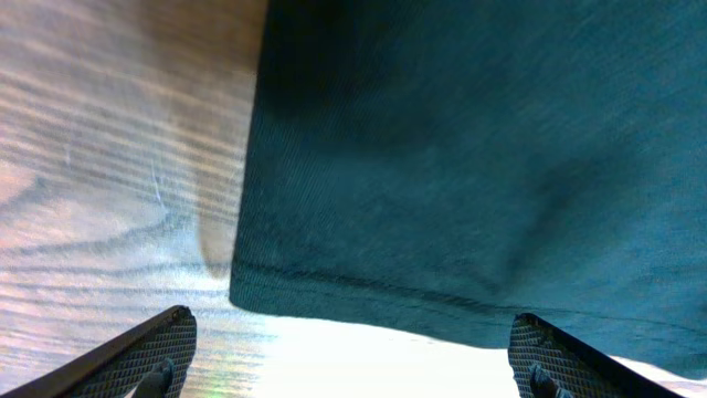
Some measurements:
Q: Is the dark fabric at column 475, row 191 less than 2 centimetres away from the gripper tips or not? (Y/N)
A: N
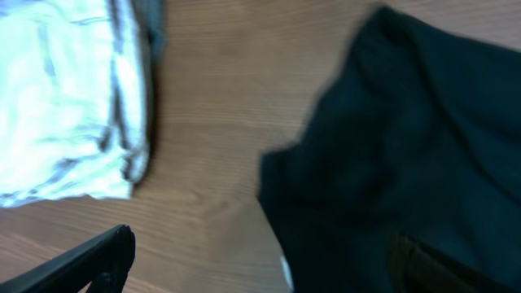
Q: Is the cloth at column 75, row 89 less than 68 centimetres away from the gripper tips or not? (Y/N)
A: Y
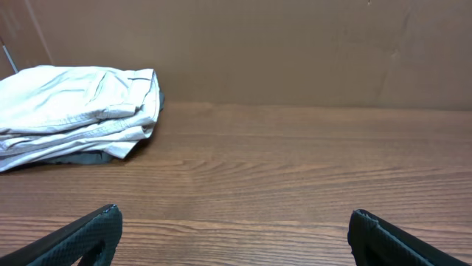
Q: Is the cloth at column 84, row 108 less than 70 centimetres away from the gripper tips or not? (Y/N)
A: Y
